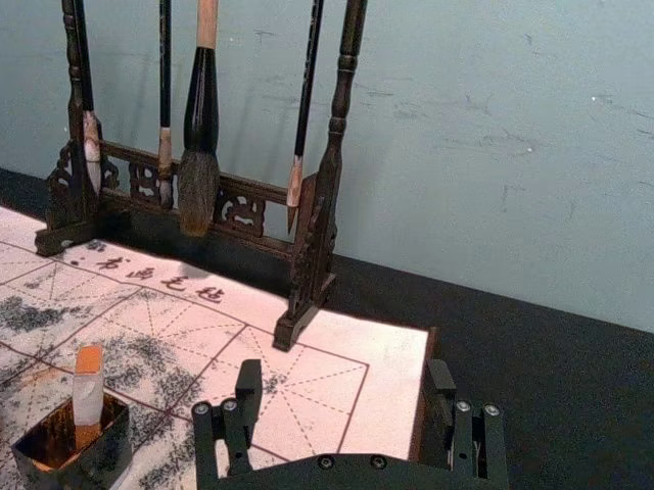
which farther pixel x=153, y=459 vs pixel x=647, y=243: Pixel x=647, y=243
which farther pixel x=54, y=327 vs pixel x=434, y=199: Pixel x=434, y=199
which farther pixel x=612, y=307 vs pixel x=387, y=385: Pixel x=612, y=307
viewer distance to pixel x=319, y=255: 0.314 m
